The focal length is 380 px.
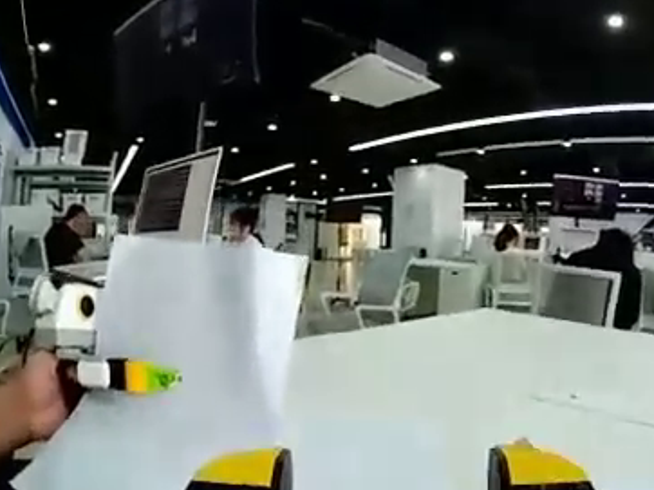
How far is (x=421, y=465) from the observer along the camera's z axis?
300 mm

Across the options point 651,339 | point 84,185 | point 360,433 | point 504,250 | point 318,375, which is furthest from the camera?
point 84,185

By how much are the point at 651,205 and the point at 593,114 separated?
7.312ft

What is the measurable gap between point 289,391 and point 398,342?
31.9cm

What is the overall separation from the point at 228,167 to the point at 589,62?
5.11m

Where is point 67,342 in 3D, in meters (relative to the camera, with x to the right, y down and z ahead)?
(-0.262, 0.086, 0.304)

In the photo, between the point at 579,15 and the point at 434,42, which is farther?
the point at 434,42

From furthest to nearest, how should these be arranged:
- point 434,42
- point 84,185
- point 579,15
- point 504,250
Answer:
point 84,185
point 504,250
point 434,42
point 579,15

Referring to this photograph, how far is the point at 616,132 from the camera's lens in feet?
12.83

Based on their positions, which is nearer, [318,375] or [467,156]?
[318,375]

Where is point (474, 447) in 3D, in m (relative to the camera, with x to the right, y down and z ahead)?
(0.143, 0.204, 0.323)

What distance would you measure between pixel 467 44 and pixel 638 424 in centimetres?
348.3

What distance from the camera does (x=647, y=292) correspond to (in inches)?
67.53

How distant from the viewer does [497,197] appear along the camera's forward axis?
17.871 feet

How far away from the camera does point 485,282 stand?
3555mm

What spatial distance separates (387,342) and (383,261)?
78.87 inches

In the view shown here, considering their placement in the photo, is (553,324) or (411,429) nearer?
(411,429)

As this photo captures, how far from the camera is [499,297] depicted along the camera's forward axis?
10.883 feet

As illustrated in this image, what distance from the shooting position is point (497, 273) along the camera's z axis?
11.161 ft

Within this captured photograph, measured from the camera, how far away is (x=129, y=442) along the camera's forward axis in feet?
1.01

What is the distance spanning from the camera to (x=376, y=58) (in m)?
2.90

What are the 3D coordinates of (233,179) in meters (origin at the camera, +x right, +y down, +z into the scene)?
(-1.479, -1.029, 5.826)

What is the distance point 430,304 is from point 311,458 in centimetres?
366.7
